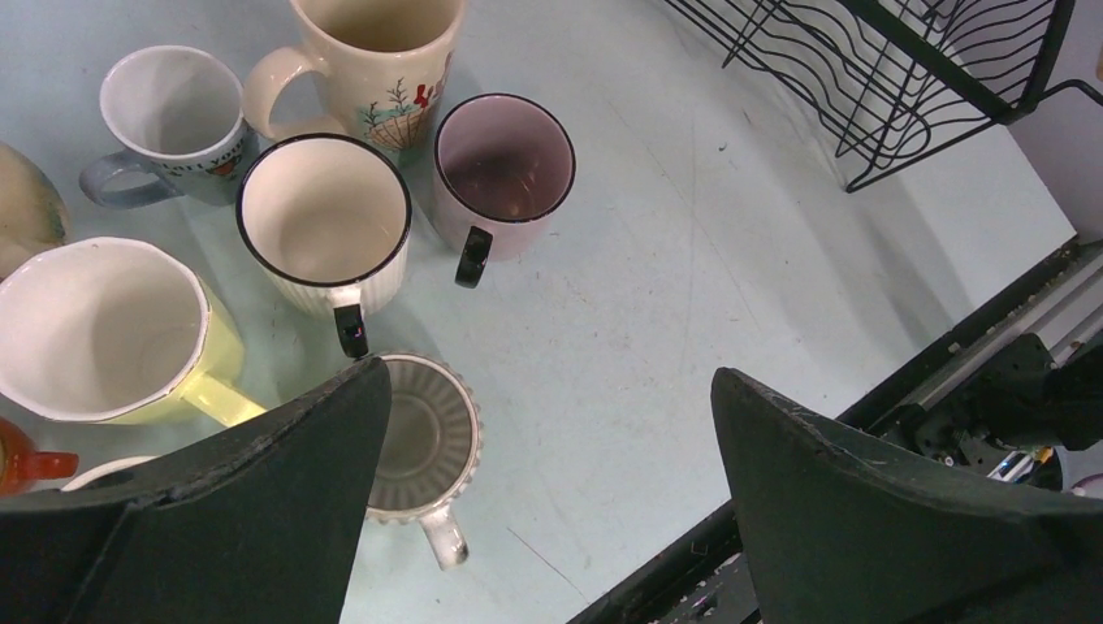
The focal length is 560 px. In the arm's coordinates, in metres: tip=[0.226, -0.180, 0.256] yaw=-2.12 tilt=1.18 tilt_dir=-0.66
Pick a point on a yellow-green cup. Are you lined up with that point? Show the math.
Yellow-green cup: pixel (120, 343)
Going straight down, the gripper lands at: (469, 429)
Gap right in the image ≈ -0.195 m
Gap up in the image ≈ 0.047 m
Image right, in the arm's axes = (cos(yaw), sin(yaw)) = (cos(-2.12), sin(-2.12)) = (-0.522, -0.853)
Image up, in the arm's axes = (-sin(yaw), cos(yaw)) = (0.853, -0.522)
Move = gap right × image right + gap up × image up = -0.195 × (-0.522, -0.853) + 0.047 × (0.853, -0.522) = (0.142, 0.142) m
Goal = tip + move = (0.226, -0.180) + (0.142, 0.142) = (0.368, -0.038) m
Length of the move = √(0.142² + 0.142²) = 0.201 m
Lined up (within 0.02 m)? 0.201 ≥ 0.02, so no
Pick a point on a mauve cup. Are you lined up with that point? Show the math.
Mauve cup: pixel (504, 155)
Going straight down, the gripper lands at: (469, 429)
Gap right in the image ≈ 0.021 m
Gap up in the image ≈ 0.199 m
Image right, in the arm's axes = (cos(yaw), sin(yaw)) = (cos(-2.12), sin(-2.12)) = (-0.522, -0.853)
Image up, in the arm's axes = (-sin(yaw), cos(yaw)) = (0.853, -0.522)
Move = gap right × image right + gap up × image up = 0.021 × (-0.522, -0.853) + 0.199 × (0.853, -0.522) = (0.159, -0.122) m
Goal = tip + move = (0.226, -0.180) + (0.159, -0.122) = (0.385, -0.302) m
Length of the move = √(0.159² + (-0.122)²) = 0.200 m
Lined up (within 0.02 m)? 0.200 ≥ 0.02, so no
